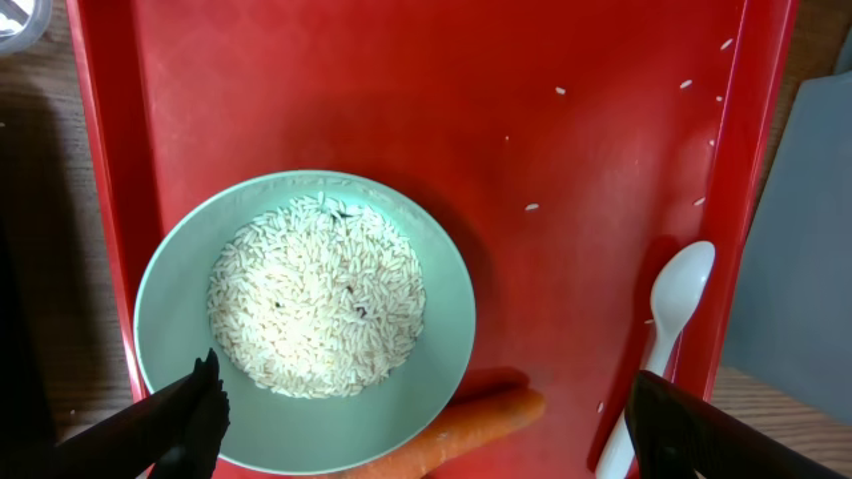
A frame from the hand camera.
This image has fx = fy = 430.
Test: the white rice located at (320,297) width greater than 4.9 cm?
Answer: yep
